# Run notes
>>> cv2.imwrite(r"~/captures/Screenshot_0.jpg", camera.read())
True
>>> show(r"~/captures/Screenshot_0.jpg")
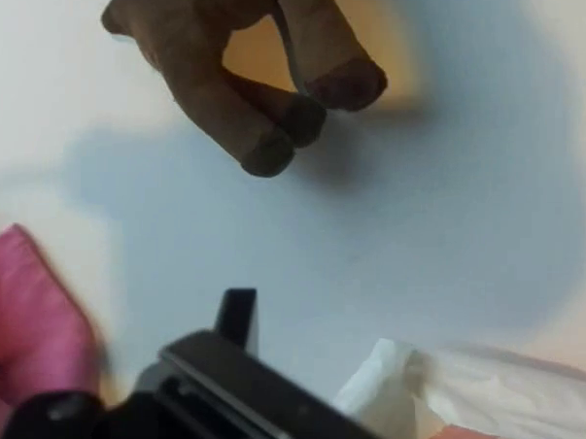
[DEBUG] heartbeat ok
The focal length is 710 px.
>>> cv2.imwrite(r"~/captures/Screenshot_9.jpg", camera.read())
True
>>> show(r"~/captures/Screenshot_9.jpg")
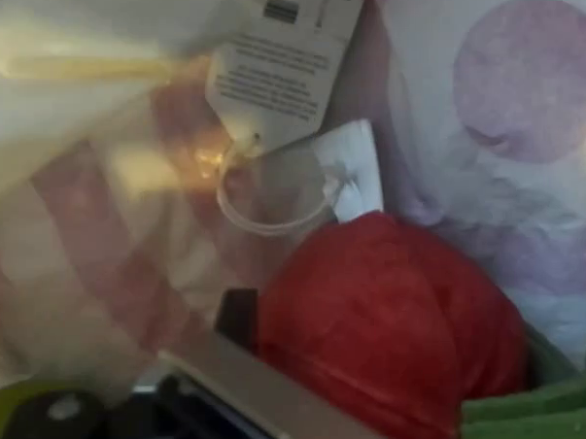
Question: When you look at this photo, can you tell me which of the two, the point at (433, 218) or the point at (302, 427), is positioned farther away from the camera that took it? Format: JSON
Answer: {"result": "point at (433, 218)"}

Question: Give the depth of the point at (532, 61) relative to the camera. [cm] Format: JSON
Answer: {"result_cm": 18.3}

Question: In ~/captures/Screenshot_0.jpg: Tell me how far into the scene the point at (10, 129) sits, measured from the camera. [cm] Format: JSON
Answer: {"result_cm": 38.7}

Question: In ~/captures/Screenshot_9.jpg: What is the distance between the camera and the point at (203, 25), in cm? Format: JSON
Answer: {"result_cm": 17.8}

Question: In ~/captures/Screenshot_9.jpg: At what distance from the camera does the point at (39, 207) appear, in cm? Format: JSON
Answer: {"result_cm": 20.7}

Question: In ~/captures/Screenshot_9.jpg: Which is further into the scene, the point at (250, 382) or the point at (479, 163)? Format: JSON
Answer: {"result": "point at (479, 163)"}

